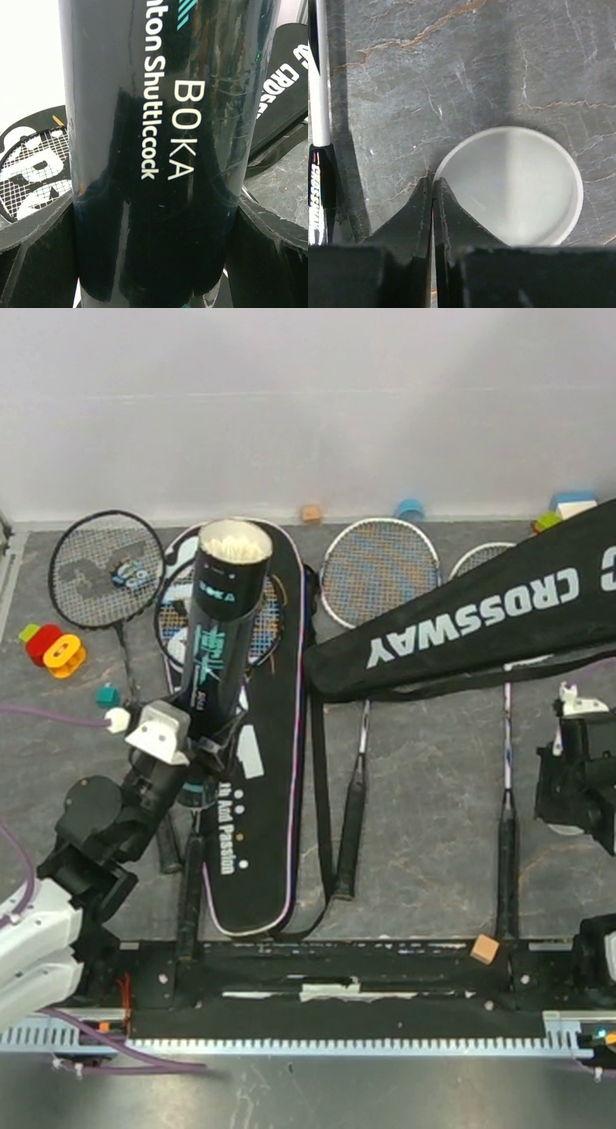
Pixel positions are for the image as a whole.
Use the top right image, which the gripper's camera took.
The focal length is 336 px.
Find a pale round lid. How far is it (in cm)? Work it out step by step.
Location: (520, 188)
Edges: (468, 137), (570, 231)
Apparent size = sqrt((570 - 468)**2 + (231 - 137)**2) = 139 px
Physical size ~ 6.6 cm
Distance from the camera = focal length * physical size / apparent size = 336 * 6.6 / 139 = 16.0 cm
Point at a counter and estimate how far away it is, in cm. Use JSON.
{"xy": [614, 52], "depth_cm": 13.3}
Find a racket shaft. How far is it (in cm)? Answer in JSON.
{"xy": [317, 75], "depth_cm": 12.9}
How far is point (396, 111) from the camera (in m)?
0.145
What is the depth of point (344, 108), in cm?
14.6
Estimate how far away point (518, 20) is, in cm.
13.1
